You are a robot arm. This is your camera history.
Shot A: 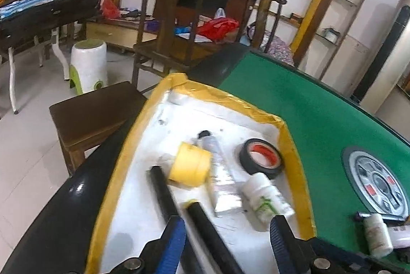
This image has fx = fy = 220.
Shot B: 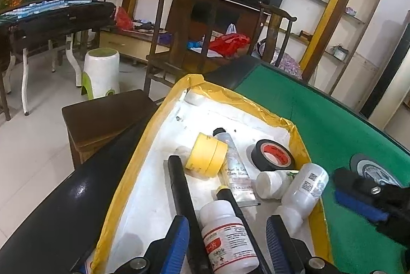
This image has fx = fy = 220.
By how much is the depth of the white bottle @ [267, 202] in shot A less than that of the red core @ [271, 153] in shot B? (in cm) 7.4 centimetres.
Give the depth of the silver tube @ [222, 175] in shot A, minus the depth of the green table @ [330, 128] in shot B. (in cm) -24.6 centimetres.
